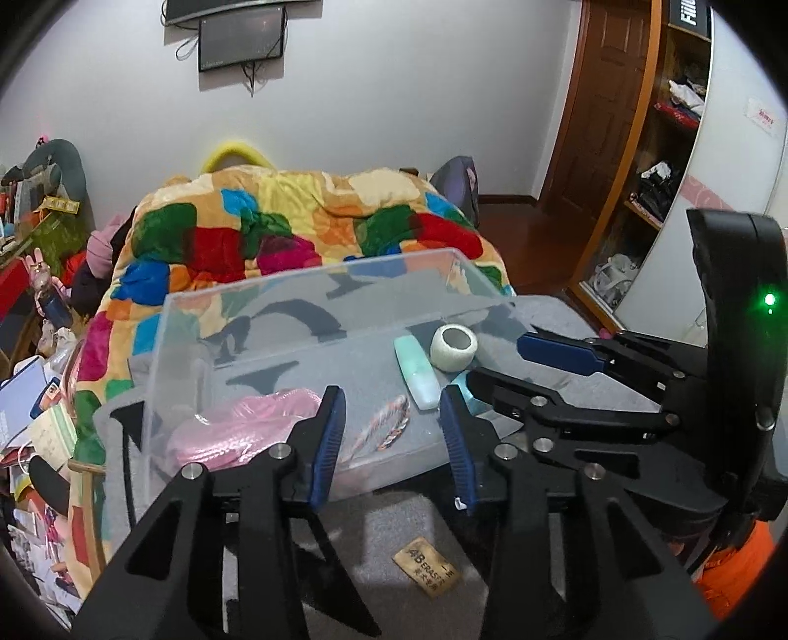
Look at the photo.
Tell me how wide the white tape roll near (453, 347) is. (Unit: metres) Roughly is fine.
Maybe 0.04 metres.
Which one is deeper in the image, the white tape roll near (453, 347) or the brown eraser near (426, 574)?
The more distant is the white tape roll.
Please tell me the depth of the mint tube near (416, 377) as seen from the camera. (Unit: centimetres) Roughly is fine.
Roughly 23 centimetres from the viewpoint.
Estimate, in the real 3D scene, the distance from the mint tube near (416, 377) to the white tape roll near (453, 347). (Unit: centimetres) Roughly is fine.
Just about 5 centimetres.
